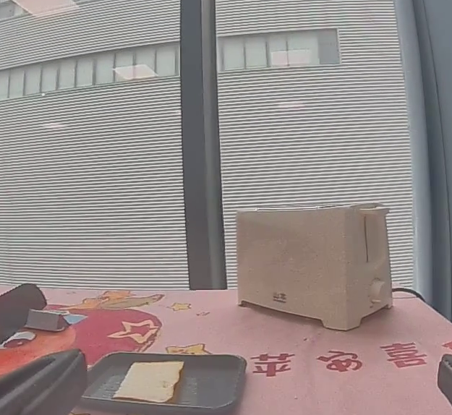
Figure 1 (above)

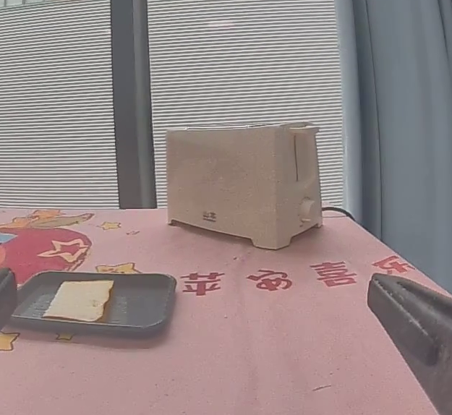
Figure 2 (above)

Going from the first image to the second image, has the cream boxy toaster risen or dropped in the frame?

Risen.

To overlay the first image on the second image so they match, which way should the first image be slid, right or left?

Left.

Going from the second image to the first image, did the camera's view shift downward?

No.

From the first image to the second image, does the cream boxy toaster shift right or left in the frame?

Left.

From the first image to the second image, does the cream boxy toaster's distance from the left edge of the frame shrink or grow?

Shrink.

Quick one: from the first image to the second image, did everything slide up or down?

Up.

